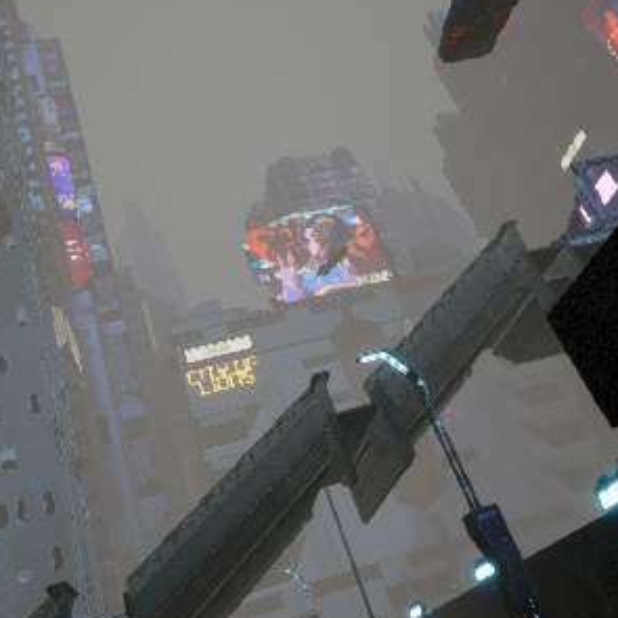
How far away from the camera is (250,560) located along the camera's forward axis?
14.7 metres

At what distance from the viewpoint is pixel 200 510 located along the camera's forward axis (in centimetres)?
1429

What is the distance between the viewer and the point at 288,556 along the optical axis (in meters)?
77.2

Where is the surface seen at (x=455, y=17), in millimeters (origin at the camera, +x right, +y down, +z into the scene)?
(3671, -7449, 18137)

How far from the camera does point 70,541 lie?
1302 inches

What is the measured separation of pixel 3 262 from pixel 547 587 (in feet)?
127

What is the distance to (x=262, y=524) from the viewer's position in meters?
14.3

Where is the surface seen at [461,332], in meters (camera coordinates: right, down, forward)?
(3.84, 0.66, 17.67)

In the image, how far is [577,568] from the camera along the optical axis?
38.5 ft

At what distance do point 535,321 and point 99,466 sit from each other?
61.1 meters

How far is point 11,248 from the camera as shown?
4268 cm

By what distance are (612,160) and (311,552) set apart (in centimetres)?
6565

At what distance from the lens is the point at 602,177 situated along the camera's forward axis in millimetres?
23476

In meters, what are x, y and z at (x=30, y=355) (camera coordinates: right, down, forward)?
(-16.73, 2.83, 38.53)

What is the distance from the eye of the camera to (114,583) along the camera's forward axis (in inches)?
2324
